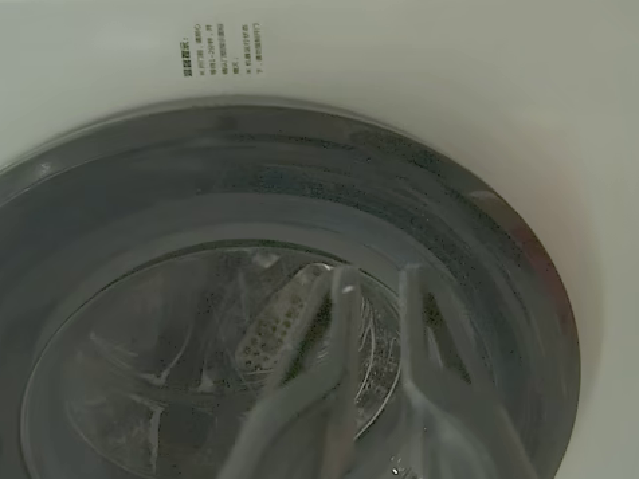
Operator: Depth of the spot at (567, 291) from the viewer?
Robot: 466 mm
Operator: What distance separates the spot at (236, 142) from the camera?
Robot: 411 mm
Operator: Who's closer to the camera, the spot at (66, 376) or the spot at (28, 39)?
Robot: the spot at (28, 39)
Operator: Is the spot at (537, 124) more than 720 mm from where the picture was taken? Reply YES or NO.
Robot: NO
